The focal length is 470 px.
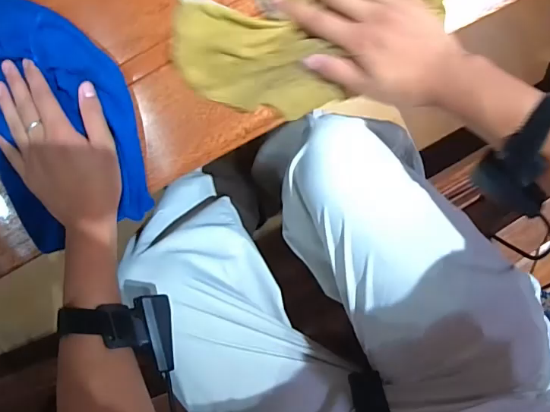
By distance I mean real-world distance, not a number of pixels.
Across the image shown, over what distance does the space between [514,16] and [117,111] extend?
908mm

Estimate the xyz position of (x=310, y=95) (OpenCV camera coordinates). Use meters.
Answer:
(0.031, -0.096, 0.399)

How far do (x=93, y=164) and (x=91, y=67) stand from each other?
3.35 inches

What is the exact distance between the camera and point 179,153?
414 millimetres

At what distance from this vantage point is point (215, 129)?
1.344ft

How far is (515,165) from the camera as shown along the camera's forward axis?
1.054 feet

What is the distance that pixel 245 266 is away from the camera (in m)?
0.570

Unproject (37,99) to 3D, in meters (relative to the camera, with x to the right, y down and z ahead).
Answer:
(-0.217, -0.081, 0.374)

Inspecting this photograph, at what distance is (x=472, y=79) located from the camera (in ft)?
1.066

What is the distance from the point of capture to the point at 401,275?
1.384ft

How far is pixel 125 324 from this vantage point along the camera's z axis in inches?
14.40

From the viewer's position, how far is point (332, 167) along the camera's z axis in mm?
440

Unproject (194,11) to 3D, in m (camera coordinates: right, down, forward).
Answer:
(-0.074, -0.162, 0.373)

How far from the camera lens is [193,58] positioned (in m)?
0.384
